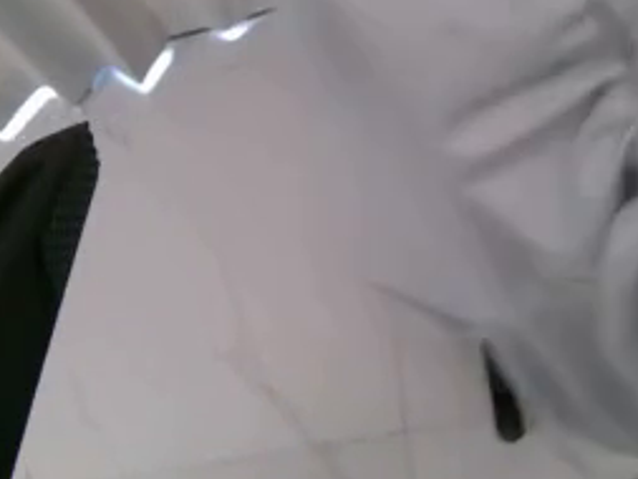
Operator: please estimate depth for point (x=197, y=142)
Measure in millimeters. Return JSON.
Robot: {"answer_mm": 1639}
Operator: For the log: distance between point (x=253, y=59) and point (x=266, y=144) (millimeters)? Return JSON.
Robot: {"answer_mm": 223}
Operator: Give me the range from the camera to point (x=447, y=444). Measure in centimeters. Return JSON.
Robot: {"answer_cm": 122.6}
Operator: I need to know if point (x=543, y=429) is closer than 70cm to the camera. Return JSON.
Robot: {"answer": false}
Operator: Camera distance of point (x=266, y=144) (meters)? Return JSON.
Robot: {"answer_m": 1.579}
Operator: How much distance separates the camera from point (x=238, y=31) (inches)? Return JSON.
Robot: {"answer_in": 67.1}
